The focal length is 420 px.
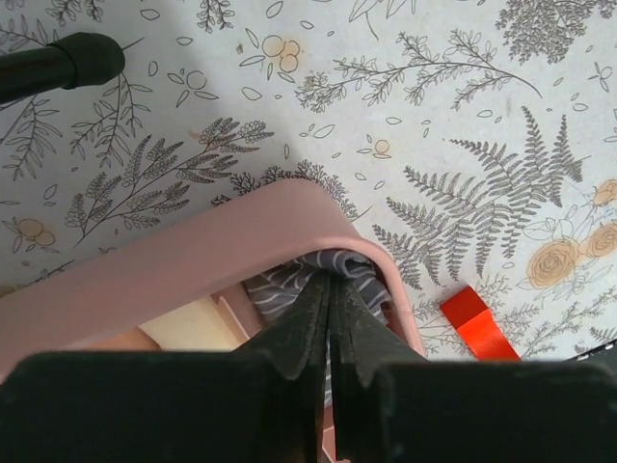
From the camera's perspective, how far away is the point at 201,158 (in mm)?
202

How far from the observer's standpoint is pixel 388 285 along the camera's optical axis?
150mm

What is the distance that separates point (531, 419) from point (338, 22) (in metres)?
0.187

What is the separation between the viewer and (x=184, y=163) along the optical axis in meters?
0.202

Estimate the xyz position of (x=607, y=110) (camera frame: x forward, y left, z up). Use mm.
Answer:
(226, -173, 70)

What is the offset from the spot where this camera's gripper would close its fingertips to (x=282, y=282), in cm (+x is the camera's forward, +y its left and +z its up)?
(2.2, 1.9, 0.0)

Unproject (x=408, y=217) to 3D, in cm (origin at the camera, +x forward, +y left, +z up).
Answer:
(23.8, -5.8, 0.8)

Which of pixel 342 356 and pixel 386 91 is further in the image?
pixel 386 91

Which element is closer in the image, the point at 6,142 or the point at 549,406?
the point at 549,406

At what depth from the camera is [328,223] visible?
0.149 meters

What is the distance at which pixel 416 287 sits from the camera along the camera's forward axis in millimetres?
265

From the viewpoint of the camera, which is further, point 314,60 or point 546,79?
point 546,79

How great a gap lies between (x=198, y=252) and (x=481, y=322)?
191 mm

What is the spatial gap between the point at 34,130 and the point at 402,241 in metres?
0.190

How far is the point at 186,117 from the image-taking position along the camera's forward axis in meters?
0.192

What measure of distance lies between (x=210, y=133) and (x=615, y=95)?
0.734 ft

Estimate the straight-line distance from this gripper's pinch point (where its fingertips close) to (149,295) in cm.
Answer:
6.3

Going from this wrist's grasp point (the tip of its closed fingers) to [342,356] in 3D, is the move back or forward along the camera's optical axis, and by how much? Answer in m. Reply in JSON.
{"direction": "back", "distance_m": 0.072}

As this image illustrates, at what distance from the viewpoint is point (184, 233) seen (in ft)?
0.636

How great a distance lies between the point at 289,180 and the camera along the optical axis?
8.22 inches

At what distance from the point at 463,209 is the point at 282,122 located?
0.390 feet

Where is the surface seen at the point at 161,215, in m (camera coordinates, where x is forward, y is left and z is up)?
(0.213, 0.073, 0.008)

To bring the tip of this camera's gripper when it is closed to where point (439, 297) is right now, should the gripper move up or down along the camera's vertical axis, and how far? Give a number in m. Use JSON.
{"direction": "down", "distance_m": 0.024}

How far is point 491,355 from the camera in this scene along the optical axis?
28.9cm

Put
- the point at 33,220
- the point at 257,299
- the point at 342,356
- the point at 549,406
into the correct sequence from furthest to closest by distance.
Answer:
the point at 33,220 → the point at 257,299 → the point at 342,356 → the point at 549,406

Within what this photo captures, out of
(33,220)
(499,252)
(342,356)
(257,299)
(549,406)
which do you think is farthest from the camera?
(499,252)

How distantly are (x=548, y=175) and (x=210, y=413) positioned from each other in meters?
0.263
